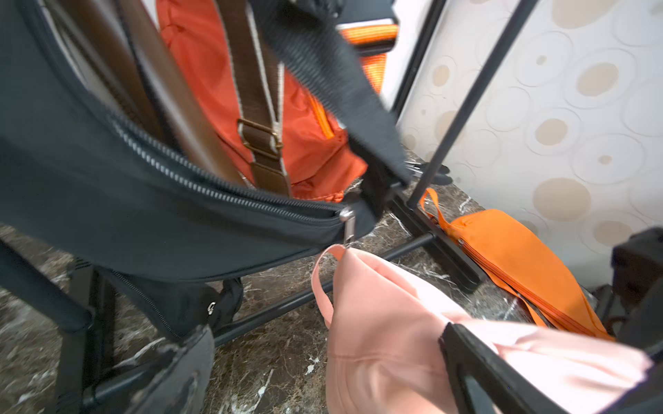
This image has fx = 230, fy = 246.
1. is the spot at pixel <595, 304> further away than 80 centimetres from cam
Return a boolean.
false
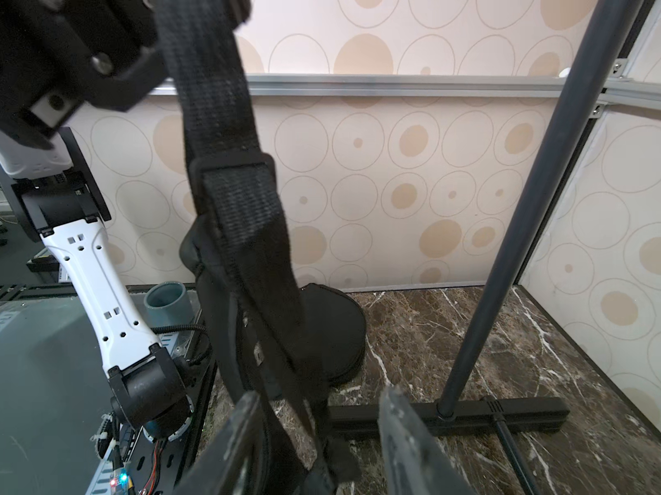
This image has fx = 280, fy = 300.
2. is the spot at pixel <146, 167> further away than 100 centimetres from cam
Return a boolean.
false
